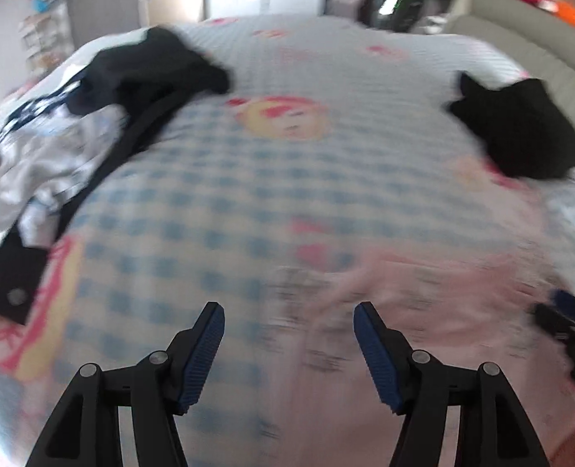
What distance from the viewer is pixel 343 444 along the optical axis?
0.292 feet

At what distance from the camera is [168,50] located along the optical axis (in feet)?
0.922

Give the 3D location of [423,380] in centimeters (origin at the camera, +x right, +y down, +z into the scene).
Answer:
(4.0, 4.3, 5.9)

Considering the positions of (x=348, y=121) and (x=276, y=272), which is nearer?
(x=276, y=272)

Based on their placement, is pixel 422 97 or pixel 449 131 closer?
pixel 449 131

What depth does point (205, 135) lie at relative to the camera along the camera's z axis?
25.2 cm

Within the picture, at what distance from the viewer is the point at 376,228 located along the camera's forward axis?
17.7cm

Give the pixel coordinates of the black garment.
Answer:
[522, 130]

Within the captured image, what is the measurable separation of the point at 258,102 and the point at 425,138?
225mm

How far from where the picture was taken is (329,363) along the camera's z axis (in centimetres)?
11.6

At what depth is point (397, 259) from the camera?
158 millimetres

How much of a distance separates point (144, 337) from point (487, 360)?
0.690 feet

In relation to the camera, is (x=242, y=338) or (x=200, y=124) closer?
(x=242, y=338)

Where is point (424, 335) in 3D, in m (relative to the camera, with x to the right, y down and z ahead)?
(0.080, 0.059, 0.126)

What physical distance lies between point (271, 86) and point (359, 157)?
21.0 cm

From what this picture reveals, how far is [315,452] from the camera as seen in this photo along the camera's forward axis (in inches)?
3.39

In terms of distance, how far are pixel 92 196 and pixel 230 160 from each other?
12.8 cm

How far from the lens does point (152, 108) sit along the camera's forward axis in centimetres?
23.6
